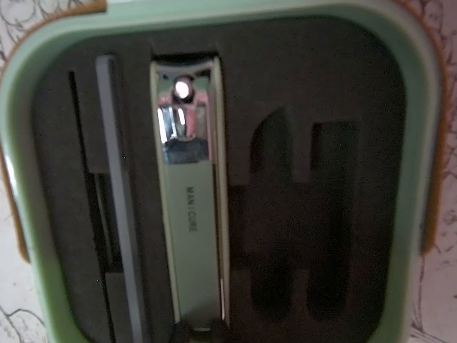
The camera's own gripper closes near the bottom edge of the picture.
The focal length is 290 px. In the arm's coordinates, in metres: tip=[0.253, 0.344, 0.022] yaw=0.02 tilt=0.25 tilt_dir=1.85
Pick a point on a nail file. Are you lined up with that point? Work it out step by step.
Nail file: at (119, 208)
Spot straight below the gripper: (201, 338)
Offset right in the picture ≈ -0.024 m
Offset up in the picture ≈ 0.043 m
Picture right, in the arm's axes = (cos(yaw), sin(yaw)) = (cos(0.02), sin(0.02)) = (1.000, 0.020)
Picture up, in the arm's axes = (-sin(yaw), cos(yaw)) = (-0.020, 1.000)
Move = offset right * picture right + offset up * picture up = -0.024 * (1.000, 0.020) + 0.043 * (-0.020, 1.000) = (-0.025, 0.043) m
Goal = tip + move = (0.253, 0.344) + (-0.025, 0.043) = (0.228, 0.387) m
Distance to move = sqrt((-0.025)^2 + 0.043^2) = 0.050 m
Lined up (within 0.02 m)? 0.050 >= 0.02, so no
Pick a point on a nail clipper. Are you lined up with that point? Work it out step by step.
Nail clipper: at (190, 198)
Spot straight below the gripper: (201, 338)
Offset right in the picture ≈ -0.003 m
Offset up in the picture ≈ 0.046 m
Picture right, in the arm's axes = (cos(yaw), sin(yaw)) = (cos(0.02), sin(0.02)) = (1.000, 0.020)
Picture up, in the arm's axes = (-sin(yaw), cos(yaw)) = (-0.020, 1.000)
Move = offset right * picture right + offset up * picture up = -0.003 * (1.000, 0.020) + 0.046 * (-0.020, 1.000) = (-0.004, 0.046) m
Goal = tip + move = (0.253, 0.344) + (-0.004, 0.046) = (0.249, 0.390) m
Distance to move = sqrt((-0.004)^2 + 0.046^2) = 0.046 m
Lined up (within 0.02 m)? 0.046 >= 0.02, so no
